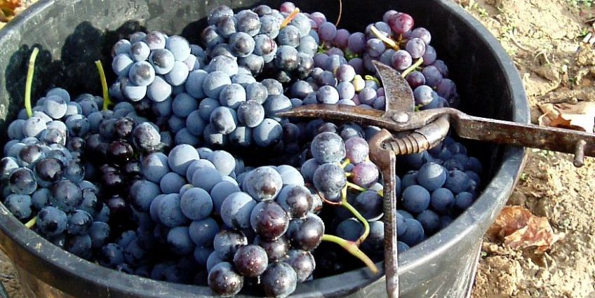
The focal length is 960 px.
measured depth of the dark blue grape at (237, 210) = 15 inches
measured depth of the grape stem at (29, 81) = 19 inches
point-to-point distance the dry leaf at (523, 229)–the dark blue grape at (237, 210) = 11 inches
